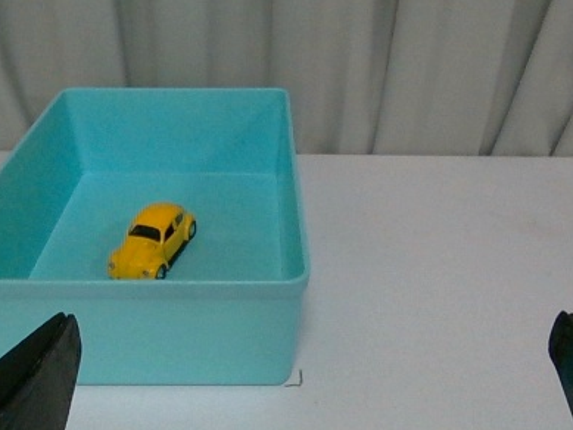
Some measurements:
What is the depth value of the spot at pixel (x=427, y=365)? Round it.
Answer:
About 44 centimetres
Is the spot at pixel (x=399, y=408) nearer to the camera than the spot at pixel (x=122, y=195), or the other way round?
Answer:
The spot at pixel (x=399, y=408)
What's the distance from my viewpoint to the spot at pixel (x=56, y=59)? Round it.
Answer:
About 60 centimetres
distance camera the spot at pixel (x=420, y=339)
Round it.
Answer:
About 47 centimetres
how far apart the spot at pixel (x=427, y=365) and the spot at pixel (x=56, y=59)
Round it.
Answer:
About 47 centimetres
